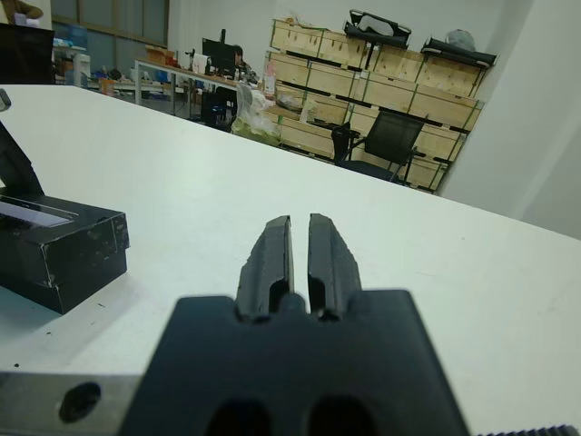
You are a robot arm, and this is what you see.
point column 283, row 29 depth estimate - 2.8 m
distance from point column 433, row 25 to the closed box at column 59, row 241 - 3.4 m
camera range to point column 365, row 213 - 0.4 m
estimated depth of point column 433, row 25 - 2.5 m
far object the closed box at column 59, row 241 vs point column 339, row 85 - point column 339, row 85
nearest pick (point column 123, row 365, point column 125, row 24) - point column 123, row 365
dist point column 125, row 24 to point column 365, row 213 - 5.7 m
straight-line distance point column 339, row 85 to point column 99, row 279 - 3.1 m
